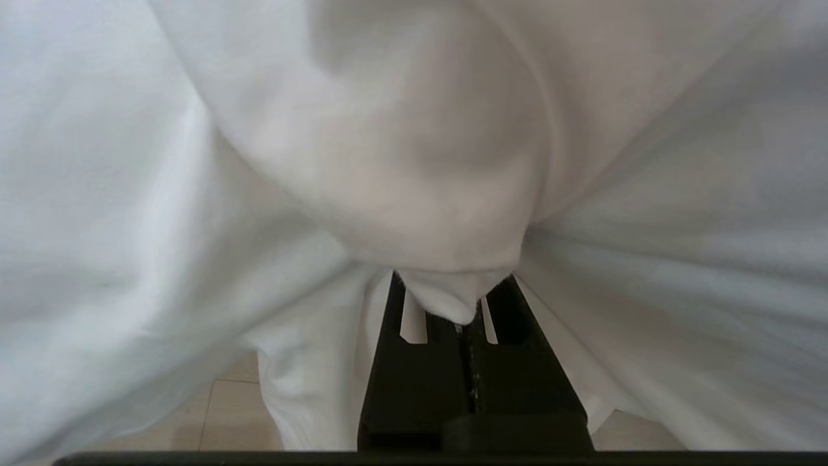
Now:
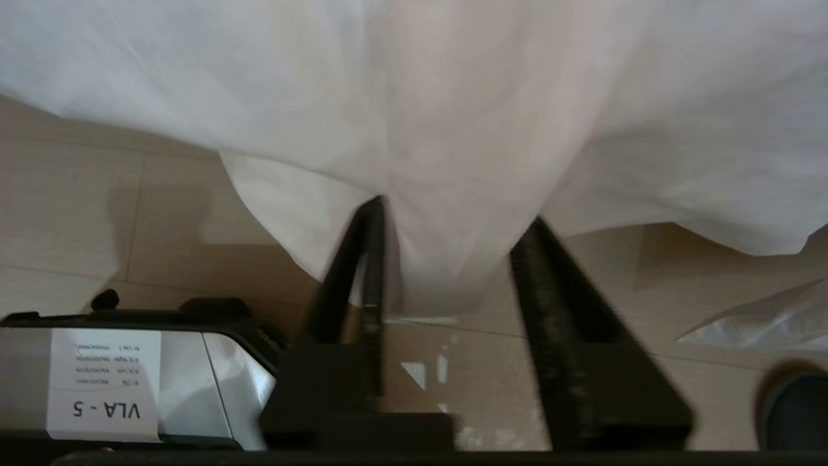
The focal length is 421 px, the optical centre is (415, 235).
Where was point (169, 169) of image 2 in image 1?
[237, 409]
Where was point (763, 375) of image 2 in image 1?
out of view
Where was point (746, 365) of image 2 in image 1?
out of view
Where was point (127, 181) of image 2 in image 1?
[197, 423]
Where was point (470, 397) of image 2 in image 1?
out of view
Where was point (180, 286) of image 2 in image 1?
out of view
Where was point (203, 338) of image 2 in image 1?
out of view
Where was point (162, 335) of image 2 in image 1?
out of view
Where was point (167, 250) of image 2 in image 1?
out of view
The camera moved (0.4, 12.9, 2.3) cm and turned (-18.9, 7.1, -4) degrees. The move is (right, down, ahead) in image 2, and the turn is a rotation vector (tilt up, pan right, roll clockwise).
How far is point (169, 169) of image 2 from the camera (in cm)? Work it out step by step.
Same point in image 1: (237, 409)
Lens distortion: small
Without the rotation = (237, 409) rotated by (18.9, -7.1, 4) degrees = (180, 253)
Disparity in y = 253 − 169 = 84 px
Pixels from centre = 253 − 235 = 18 px
Depth = (focal length × move down − pixels from centre × move ahead) / disparity = (421 × 12.9 − 18 × 2.3) / 84 = (5430.9 − 41.4) / 84 = 5389.5 / 84 = 64.2 cm
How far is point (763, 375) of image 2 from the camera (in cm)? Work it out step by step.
Same point in image 1: out of view, so can't triangulate
Estimated depth ≈ 59.6 cm
